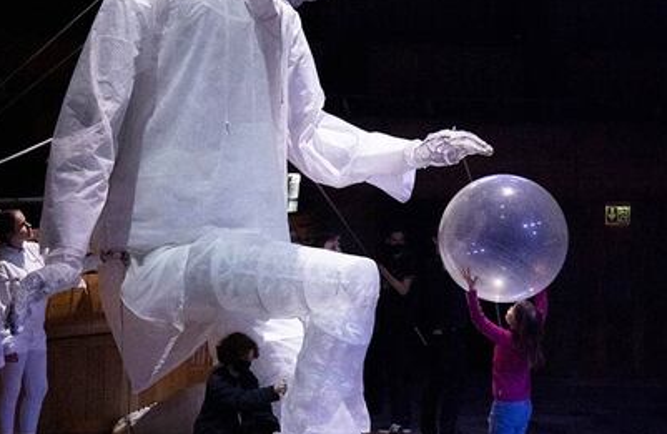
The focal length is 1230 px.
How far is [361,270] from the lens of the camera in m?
4.37

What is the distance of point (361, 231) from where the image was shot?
991 cm

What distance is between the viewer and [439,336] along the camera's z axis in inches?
273

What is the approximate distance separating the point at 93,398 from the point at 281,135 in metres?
2.19

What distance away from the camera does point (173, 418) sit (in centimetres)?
579

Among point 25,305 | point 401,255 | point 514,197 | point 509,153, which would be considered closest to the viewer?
point 25,305

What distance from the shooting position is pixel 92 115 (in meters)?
4.27

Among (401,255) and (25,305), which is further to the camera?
(401,255)

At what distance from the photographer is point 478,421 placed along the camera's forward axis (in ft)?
26.7

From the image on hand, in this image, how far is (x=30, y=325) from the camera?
213 inches

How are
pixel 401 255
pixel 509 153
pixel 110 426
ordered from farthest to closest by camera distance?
pixel 509 153 > pixel 401 255 > pixel 110 426

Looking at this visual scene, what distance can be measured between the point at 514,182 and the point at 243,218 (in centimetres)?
110

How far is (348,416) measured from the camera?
4524mm

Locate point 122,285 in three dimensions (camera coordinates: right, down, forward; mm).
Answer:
(-777, 250, 4533)

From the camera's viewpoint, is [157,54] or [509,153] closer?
[157,54]

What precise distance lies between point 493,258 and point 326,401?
2.79 ft

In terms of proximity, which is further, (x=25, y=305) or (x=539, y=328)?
(x=539, y=328)

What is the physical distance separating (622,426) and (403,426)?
1851mm

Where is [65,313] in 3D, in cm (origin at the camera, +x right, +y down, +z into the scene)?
(-133, 48, 613)

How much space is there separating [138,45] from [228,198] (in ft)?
2.10

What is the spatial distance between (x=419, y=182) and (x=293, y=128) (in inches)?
184

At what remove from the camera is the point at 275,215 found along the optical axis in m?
4.64

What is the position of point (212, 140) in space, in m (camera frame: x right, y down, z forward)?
(-0.44, -0.28, 4.47)
